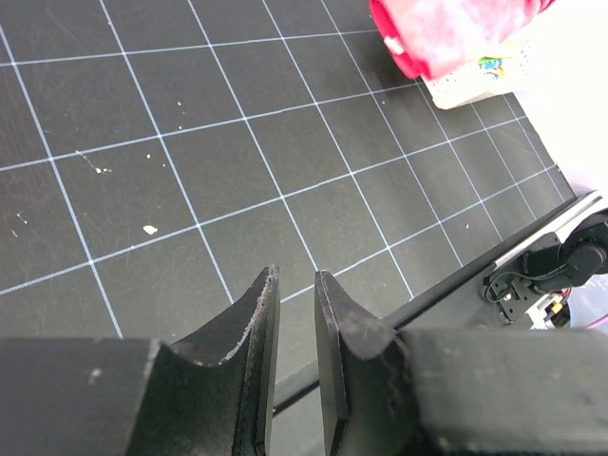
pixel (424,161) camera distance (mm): 557
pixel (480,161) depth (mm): 613
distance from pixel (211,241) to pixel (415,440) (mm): 370
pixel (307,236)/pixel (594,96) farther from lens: pixel (594,96)
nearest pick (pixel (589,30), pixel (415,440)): pixel (415,440)
